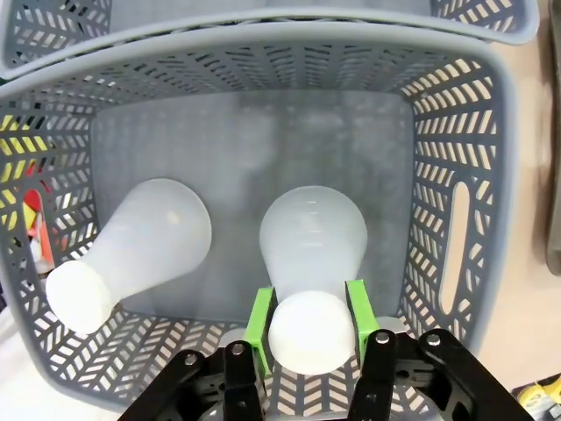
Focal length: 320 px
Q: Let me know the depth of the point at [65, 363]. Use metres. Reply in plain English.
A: Looks like 0.199 meters.
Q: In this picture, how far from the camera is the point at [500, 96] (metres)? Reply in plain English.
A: Estimated at 0.114 meters.
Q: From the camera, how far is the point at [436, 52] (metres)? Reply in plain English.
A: Estimated at 0.116 meters.
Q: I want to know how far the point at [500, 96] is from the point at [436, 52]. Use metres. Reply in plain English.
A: ~0.036 meters
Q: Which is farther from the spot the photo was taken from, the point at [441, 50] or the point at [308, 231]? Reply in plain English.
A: Probably the point at [308, 231].
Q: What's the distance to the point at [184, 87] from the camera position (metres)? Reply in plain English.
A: Roughly 0.207 meters from the viewpoint.
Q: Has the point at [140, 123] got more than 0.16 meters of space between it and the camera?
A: yes
